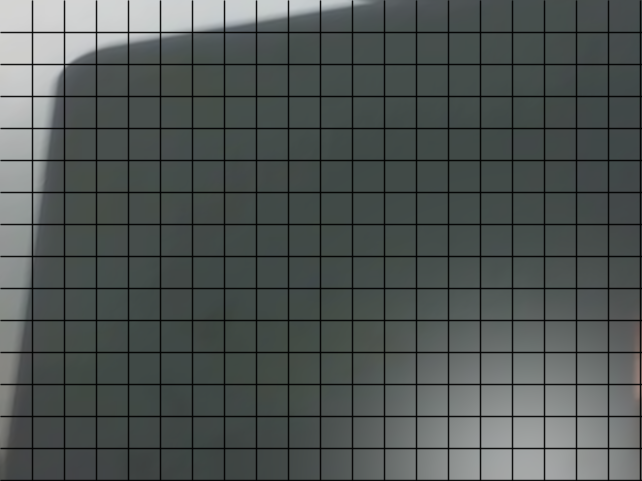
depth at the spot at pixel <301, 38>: 28 inches.
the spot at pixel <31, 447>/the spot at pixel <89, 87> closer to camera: The spot at pixel <31, 447>.
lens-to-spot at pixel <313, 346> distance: 20 inches.
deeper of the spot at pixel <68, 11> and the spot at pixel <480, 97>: The spot at pixel <68, 11>.
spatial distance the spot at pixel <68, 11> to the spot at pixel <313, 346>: 13 inches.
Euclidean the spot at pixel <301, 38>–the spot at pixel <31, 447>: 13 inches.
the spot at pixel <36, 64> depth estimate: 30 inches.
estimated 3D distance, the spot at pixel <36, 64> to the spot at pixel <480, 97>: 11 inches.
